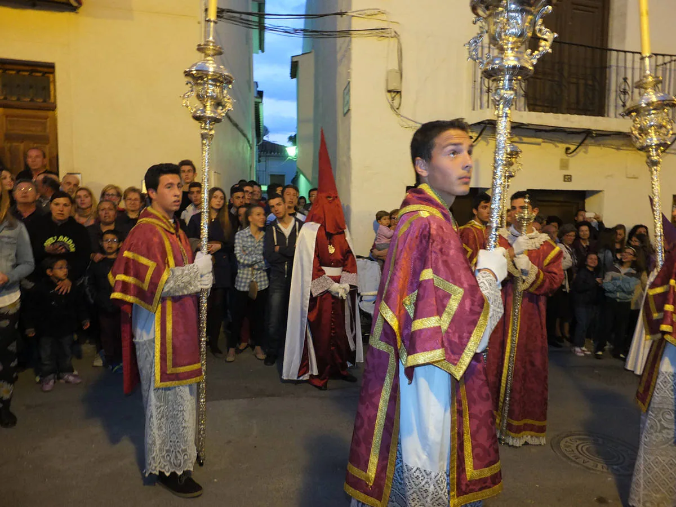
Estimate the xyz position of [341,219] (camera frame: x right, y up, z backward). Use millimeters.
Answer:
(35, 383, -5699)

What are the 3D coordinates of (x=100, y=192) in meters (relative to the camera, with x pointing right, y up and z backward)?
(-3.78, 0.96, -7.94)

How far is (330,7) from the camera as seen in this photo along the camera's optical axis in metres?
10.1

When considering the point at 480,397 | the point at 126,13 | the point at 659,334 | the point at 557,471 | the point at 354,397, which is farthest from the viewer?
the point at 126,13

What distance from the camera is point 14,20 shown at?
24.6 feet

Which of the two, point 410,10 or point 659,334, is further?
point 410,10

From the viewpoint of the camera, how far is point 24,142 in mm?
7758

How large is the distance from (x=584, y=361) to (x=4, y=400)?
6.59 m

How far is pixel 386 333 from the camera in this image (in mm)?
2186

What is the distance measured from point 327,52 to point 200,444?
31.3 ft

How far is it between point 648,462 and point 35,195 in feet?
18.7

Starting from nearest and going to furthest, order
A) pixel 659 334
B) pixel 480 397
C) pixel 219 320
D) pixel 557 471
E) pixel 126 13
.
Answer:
pixel 480 397 < pixel 659 334 < pixel 557 471 < pixel 219 320 < pixel 126 13

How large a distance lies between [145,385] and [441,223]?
91.6 inches

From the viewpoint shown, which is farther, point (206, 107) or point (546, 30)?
point (206, 107)

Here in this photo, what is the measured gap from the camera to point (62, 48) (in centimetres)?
771

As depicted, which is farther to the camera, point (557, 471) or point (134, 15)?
point (134, 15)

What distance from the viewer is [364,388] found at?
2281 mm

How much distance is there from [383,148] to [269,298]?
3.86 metres

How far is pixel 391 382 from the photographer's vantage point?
218 centimetres

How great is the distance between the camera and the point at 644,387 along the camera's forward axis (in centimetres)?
312

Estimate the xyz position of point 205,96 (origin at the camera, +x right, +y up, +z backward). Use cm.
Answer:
(-89, 106, -337)

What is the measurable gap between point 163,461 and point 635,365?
369cm

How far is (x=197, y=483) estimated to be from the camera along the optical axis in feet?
11.1
